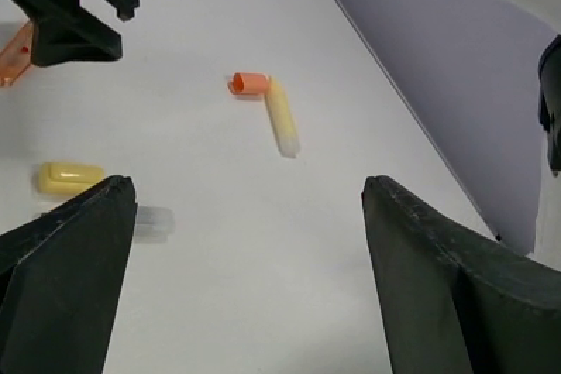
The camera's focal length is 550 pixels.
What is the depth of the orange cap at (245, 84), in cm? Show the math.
True span: about 4.5 cm
Edge pixels: (229, 84), (268, 84)
Span in the image = 268 - 229 = 39 px
Depth = focal length * true span / span in the image = 550 * 4.5 / 39 = 63.5 cm
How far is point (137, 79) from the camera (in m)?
0.514
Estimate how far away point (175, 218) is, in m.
0.455
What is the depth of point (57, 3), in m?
0.332
